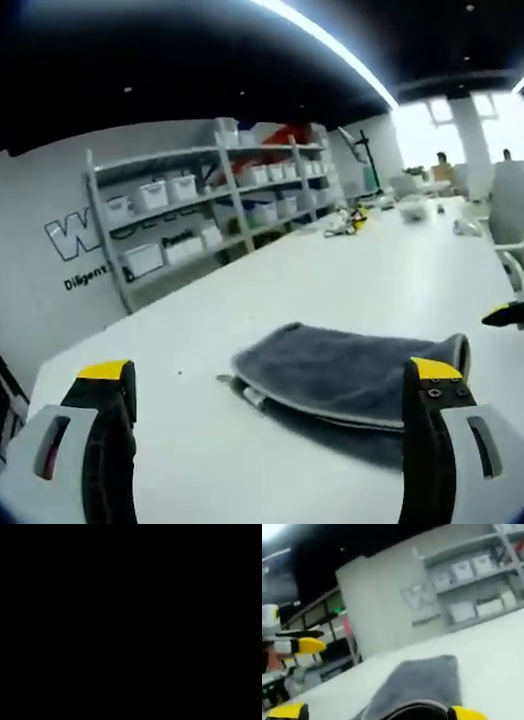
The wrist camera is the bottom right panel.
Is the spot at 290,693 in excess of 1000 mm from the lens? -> Yes.
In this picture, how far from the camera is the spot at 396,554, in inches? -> 118.6 in.
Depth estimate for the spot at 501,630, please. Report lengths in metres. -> 0.586 m.
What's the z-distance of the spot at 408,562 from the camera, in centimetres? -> 294.0 cm.
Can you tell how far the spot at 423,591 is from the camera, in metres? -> 2.868 m.
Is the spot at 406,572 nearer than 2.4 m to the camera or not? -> No.
